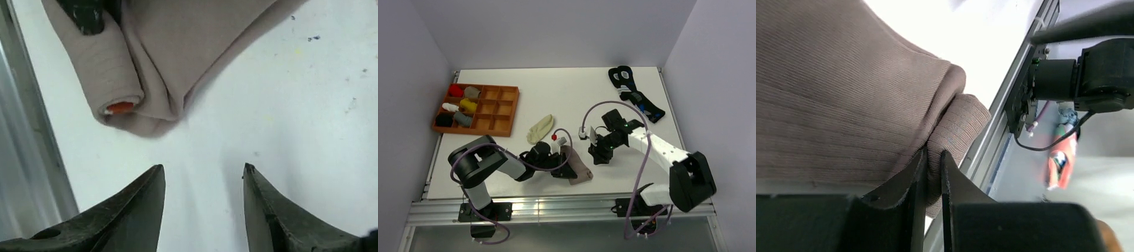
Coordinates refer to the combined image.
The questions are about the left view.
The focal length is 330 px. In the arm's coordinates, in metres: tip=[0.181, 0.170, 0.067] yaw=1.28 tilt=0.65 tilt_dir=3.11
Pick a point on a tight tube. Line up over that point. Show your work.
Tight tube: at (113, 82)
Going straight down, the gripper lands at: (224, 138)
Error right in the picture ≈ -0.054 m
Error up in the picture ≈ 0.037 m
Picture right, in the arm's axes = (cos(yaw), sin(yaw)) = (cos(1.28), sin(1.28)) = (0.287, 0.958)
Picture up, in the arm's axes = (-sin(yaw), cos(yaw)) = (-0.958, 0.287)
Move = error right × picture right + error up × picture up = -0.054 × (0.287, 0.958) + 0.037 × (-0.958, 0.287) = (-0.051, -0.041) m
New position = tip + move = (0.181, 0.170) + (-0.051, -0.041) = (0.130, 0.129) m
Distance to move = √((-0.051)² + (-0.041)²) = 0.065 m
Lined up before the move (within 0.02 m)? 0.065 ≥ 0.02, so no
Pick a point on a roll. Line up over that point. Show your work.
Roll: at (103, 65)
Going straight down, the gripper lands at: (224, 138)
Error right in the picture ≈ -0.061 m
Error up in the picture ≈ 0.046 m
Picture right, in the arm's axes = (cos(yaw), sin(yaw)) = (cos(1.28), sin(1.28)) = (0.287, 0.958)
Picture up, in the arm's axes = (-sin(yaw), cos(yaw)) = (-0.958, 0.287)
Move = error right × picture right + error up × picture up = -0.061 × (0.287, 0.958) + 0.046 × (-0.958, 0.287) = (-0.062, -0.045) m
New position = tip + move = (0.181, 0.170) + (-0.062, -0.045) = (0.119, 0.125) m
Distance to move = √((-0.062)² + (-0.045)²) = 0.077 m
Lined up before the move (within 0.02 m)? 0.077 ≥ 0.02, so no
